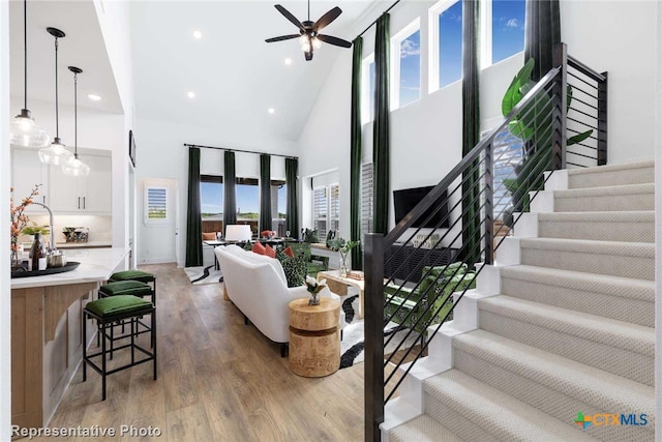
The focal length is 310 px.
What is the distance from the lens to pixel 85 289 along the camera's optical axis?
206cm

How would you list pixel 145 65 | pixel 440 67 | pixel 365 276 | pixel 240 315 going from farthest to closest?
pixel 145 65 → pixel 440 67 → pixel 240 315 → pixel 365 276

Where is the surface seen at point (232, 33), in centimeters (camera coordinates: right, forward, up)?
(-203, 641, 384)

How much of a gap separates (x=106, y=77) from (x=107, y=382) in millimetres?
2885

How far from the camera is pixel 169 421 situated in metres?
2.02

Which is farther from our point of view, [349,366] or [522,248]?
[349,366]

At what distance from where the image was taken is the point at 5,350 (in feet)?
1.94

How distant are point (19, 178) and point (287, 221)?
588cm

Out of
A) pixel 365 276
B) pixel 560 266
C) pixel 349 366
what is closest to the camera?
pixel 365 276

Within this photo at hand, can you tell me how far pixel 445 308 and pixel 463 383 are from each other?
1091 mm

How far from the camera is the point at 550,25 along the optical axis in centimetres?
361

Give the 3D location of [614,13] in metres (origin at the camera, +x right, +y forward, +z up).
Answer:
(2.85, 3.14, 2.08)

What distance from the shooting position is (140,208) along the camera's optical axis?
823 centimetres

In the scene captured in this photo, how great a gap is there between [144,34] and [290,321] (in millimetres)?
6527

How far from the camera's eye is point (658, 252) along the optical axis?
16.9 inches

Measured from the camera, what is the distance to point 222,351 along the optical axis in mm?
3061

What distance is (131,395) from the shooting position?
7.54 feet

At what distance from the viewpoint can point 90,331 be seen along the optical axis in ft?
10.5

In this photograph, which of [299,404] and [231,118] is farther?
[231,118]

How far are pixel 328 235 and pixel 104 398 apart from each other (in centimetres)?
582

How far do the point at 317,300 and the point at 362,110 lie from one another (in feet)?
17.3

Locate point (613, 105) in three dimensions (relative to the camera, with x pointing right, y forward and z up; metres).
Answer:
(2.86, 3.16, 1.17)

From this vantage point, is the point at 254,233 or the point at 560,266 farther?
the point at 254,233
